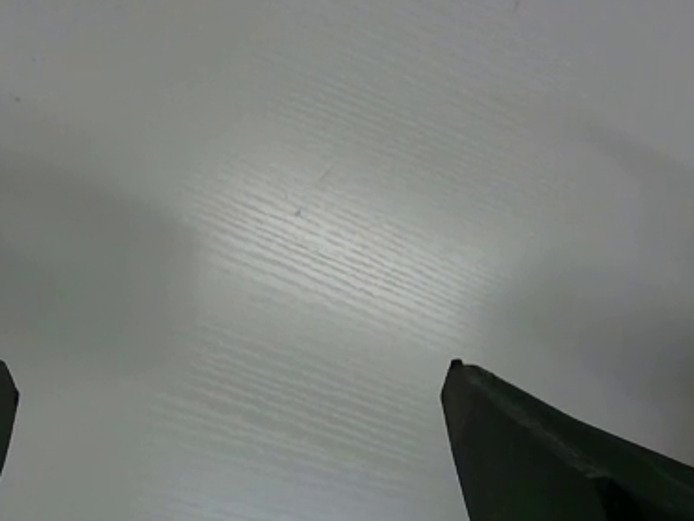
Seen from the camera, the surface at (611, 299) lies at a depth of 36 centimetres.
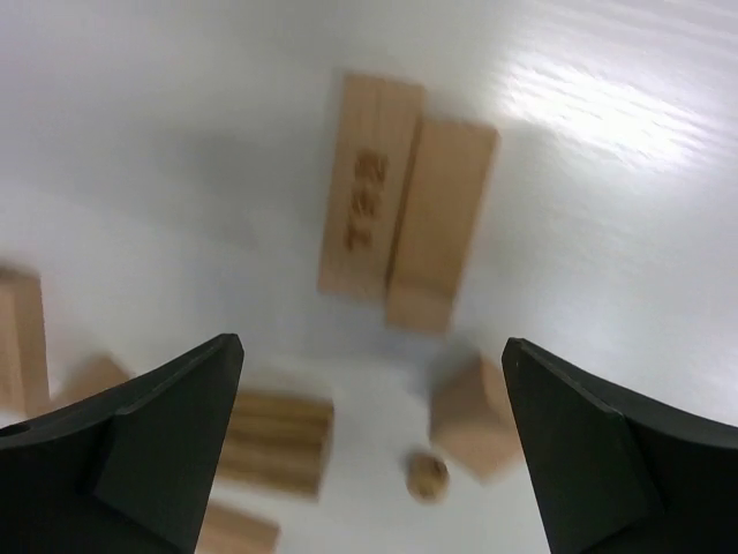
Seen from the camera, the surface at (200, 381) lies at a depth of 11 centimetres.
